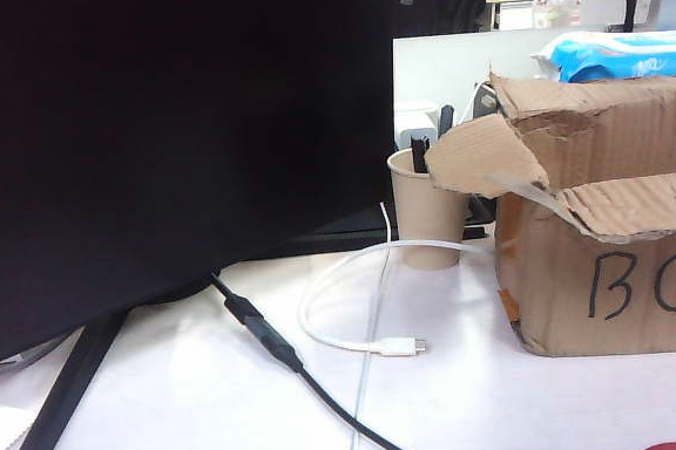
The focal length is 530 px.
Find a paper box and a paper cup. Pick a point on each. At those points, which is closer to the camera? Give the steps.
Paper box: at (607, 224), depth ≈ 24.7 cm
Paper cup: at (430, 212), depth ≈ 44.9 cm
Comparison: 24.7 < 44.9
Answer: paper box
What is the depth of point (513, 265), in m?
0.367
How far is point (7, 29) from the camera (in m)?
0.261
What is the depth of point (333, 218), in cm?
45.8
